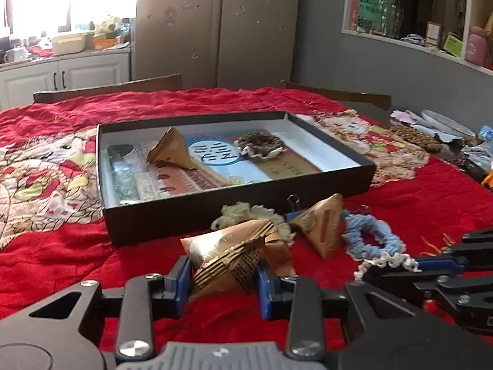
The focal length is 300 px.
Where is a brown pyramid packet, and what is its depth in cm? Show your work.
Position in the image: (321, 220)
Edge pixels: (308, 240), (342, 207)
Span in pixels = sqrt((342 - 308)^2 + (240 - 207)^2) = 47 px
Physical span: about 4.4 cm
Depth = focal length * physical span / span in pixels = 300 * 4.4 / 47 = 28.1 cm
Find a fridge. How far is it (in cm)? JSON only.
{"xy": [215, 15], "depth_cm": 134.7}
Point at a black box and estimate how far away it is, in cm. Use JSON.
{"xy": [176, 215], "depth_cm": 25.6}
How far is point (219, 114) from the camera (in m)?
0.46
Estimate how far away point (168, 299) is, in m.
0.10
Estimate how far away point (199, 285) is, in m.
0.13
